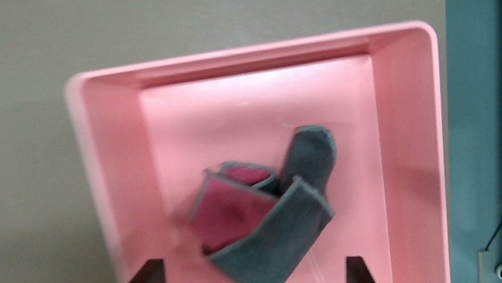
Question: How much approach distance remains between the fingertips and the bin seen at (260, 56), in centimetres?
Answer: 8.9 centimetres

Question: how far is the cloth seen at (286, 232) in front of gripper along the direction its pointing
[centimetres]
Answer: 12.6 centimetres

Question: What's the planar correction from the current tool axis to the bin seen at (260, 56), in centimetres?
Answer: left 0.2 centimetres; up 11.1 centimetres

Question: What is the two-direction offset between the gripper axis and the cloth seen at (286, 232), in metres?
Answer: right 0.018 metres; down 0.034 metres

